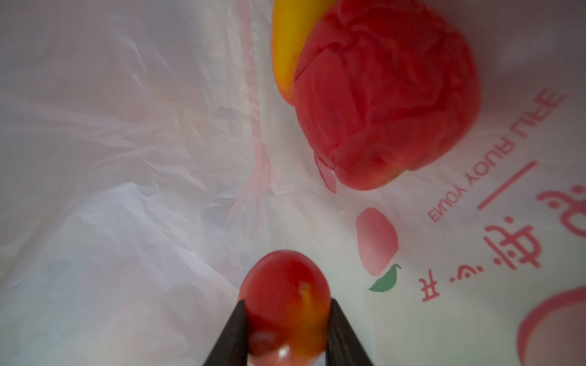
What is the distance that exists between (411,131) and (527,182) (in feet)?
0.198

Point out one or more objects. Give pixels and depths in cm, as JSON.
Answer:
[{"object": "yellow-orange fruit", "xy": [290, 44], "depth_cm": 10.4}, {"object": "glossy red fruit", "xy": [284, 294], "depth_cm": 8.0}, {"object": "wrinkled red fruit", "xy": [387, 95], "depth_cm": 6.4}]

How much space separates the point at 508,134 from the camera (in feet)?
0.264

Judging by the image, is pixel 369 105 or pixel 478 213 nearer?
pixel 369 105

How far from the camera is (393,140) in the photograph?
0.220ft

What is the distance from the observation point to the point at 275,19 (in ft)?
0.359

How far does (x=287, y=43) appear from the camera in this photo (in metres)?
0.105

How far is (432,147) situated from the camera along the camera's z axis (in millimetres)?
69

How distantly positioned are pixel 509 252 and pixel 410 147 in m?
0.082

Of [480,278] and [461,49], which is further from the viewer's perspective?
[480,278]

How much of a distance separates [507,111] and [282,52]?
10.1 centimetres

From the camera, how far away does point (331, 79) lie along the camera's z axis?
7.3cm

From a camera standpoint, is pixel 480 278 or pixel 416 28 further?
pixel 480 278

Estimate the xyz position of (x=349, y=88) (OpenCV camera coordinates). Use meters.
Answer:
(0.021, -0.033, 0.069)

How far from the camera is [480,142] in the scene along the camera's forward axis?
89 mm

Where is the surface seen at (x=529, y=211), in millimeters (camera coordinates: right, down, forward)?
(100, 6, 85)

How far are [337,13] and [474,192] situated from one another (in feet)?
0.323

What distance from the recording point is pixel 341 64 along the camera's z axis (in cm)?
7.0
